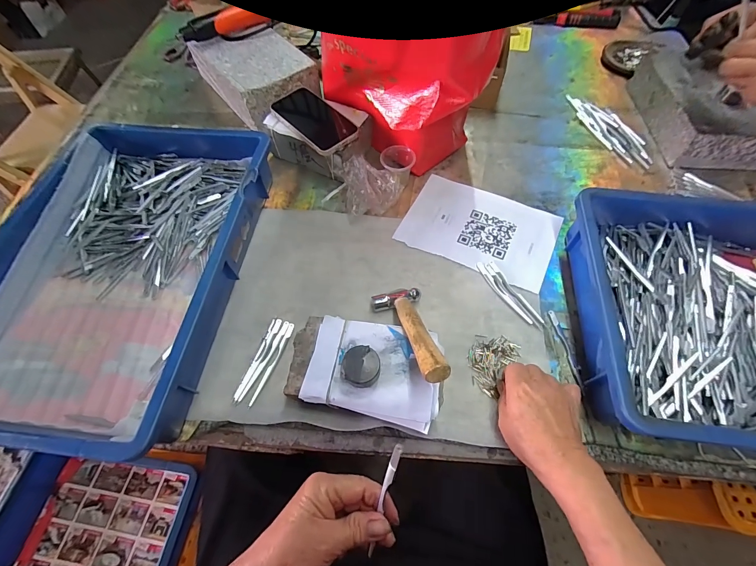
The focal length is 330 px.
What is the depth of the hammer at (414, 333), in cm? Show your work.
Edge pixels: (394, 290), (431, 383)
Real size across the line of sight ≈ 10.8 cm
Size in the image = √((431 - 394)² + (383 - 290)²) = 100 px
Distance = focal length · real size / size in the image = 330 · 10.8 / 100 = 35.6 cm
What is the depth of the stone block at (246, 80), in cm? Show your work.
Edge pixels: (209, 40), (263, 131)
Real size across the line of sight ≈ 19.5 cm
Size in the image = √((263 - 209)² + (131 - 40)²) = 106 px
Distance = focal length · real size / size in the image = 330 · 19.5 / 106 = 60.7 cm
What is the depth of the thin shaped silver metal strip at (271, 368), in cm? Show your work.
Edge pixels: (291, 323), (252, 406)
Real size across the line of sight ≈ 10.9 cm
Size in the image = √((291 - 252)² + (406 - 323)²) = 92 px
Distance = focal length · real size / size in the image = 330 · 10.9 / 92 = 39.1 cm
